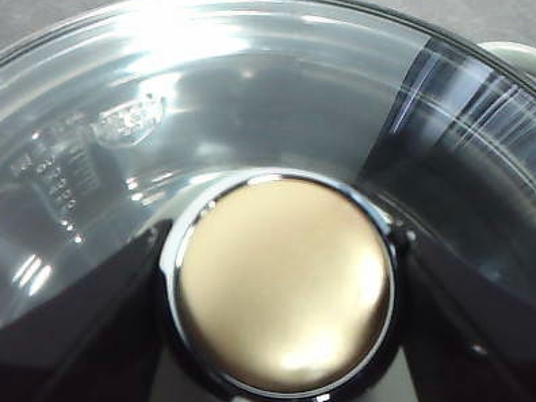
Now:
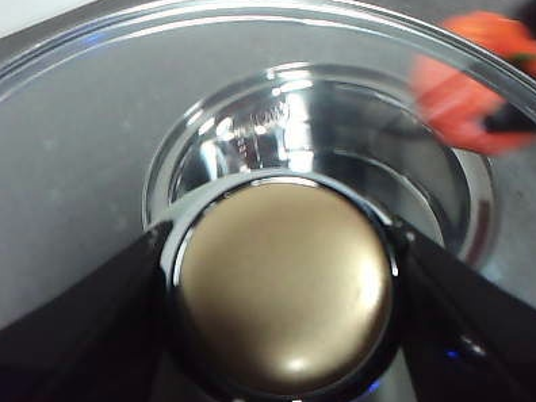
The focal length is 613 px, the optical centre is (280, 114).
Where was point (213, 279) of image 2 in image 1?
moved
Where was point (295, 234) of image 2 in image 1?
moved
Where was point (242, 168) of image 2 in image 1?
out of view
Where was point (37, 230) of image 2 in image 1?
out of view
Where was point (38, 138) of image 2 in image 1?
out of view
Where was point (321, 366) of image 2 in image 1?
moved
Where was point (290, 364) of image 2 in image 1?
moved
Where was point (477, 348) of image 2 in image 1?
on the gripper
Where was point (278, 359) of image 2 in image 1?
moved
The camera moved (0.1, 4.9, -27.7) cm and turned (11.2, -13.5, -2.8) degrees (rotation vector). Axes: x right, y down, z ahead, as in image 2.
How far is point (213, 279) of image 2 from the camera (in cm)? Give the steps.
Match in image 1: it moved, so can't triangulate
Estimated depth ≈ 10.2 cm
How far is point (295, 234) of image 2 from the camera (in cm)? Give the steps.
Match in image 1: it moved, so can't triangulate
Estimated depth ≈ 10.6 cm
